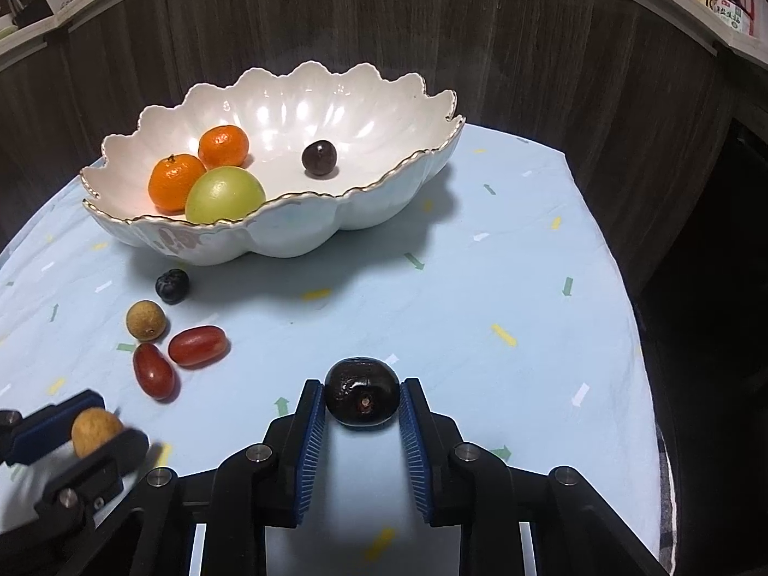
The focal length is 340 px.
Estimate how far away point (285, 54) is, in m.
0.425
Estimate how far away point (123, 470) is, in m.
0.096
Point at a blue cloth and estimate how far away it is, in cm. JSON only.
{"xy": [490, 293], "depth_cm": 17.5}
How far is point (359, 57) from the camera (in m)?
0.413
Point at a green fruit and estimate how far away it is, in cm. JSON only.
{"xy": [226, 192], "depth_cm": 16.5}
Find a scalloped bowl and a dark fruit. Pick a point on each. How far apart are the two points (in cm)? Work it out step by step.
Scalloped bowl: at (393, 135), depth ≈ 26.2 cm
Dark fruit: at (360, 392), depth ≈ 11.6 cm
Gap in the image plane ≈ 17.5 cm
Depth gap = 26.2 - 11.6 = 14.6 cm
Straight-line distance = sqrt(gap in the image plane^2 + depth gap^2) = sqrt(17.5^2 + 14.6^2) = 22.8 cm
